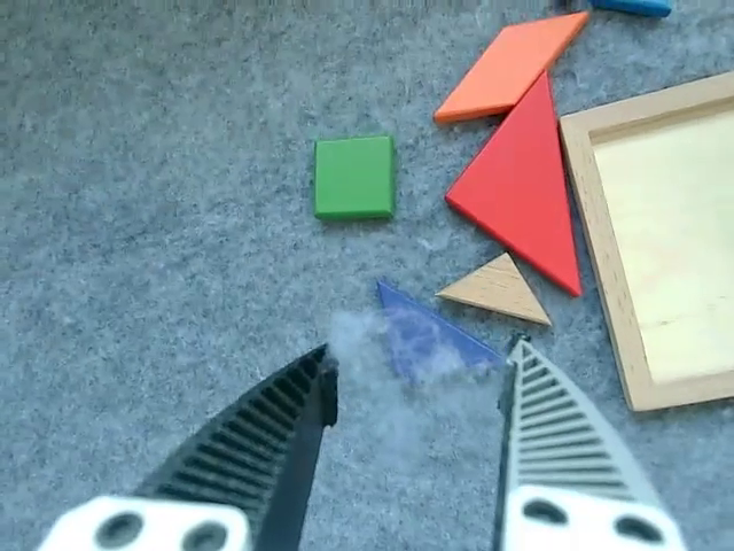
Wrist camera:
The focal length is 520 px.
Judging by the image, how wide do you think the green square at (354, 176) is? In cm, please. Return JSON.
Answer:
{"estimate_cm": 3.6}
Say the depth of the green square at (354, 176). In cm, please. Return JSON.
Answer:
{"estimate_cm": 22.4}
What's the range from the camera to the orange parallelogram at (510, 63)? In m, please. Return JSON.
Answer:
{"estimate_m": 0.217}
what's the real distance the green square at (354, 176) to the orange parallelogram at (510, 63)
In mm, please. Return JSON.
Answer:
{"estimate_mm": 80}
